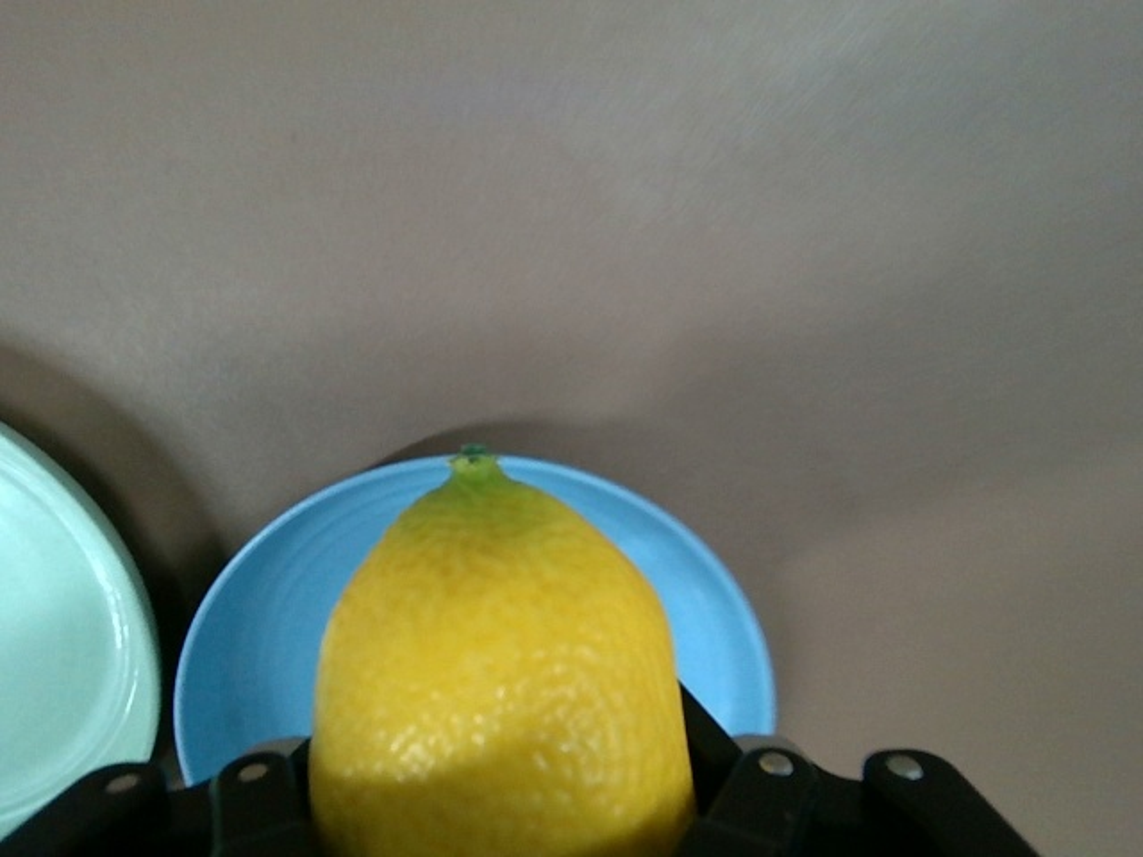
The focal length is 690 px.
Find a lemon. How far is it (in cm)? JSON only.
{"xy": [497, 706], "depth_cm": 9.8}
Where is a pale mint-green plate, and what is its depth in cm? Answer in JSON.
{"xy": [81, 691], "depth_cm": 23.3}
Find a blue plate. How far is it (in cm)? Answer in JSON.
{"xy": [247, 665], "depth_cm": 22.8}
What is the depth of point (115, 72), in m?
0.198
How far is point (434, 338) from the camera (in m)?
0.222
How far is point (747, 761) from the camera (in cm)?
10.7
